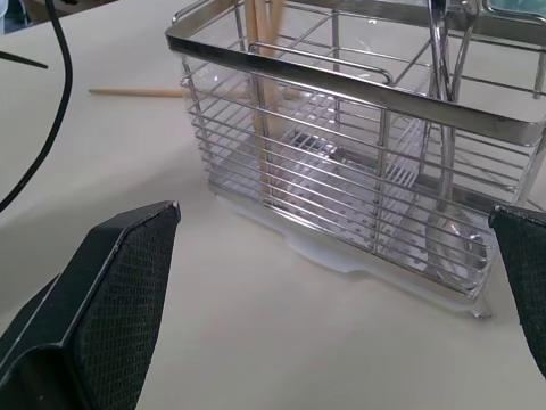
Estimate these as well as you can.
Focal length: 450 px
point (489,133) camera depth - 7 inches.
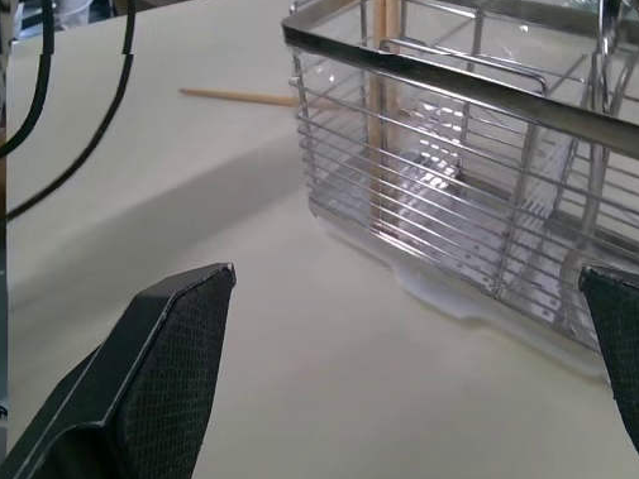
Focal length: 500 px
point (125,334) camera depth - 3 inches.
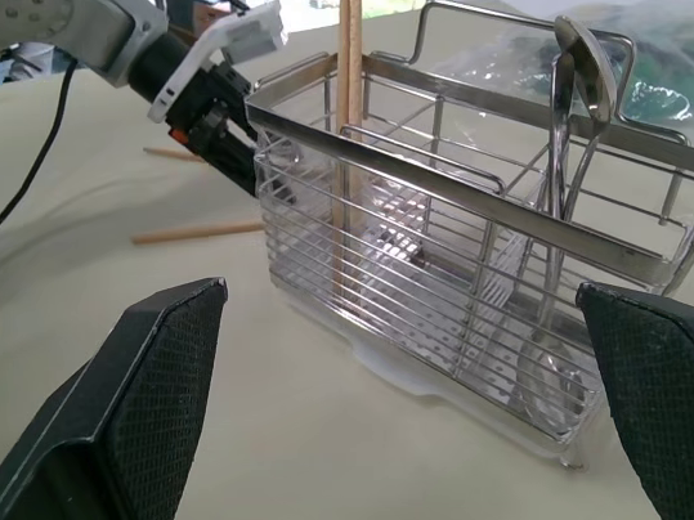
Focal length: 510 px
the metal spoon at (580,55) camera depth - 8 inches.
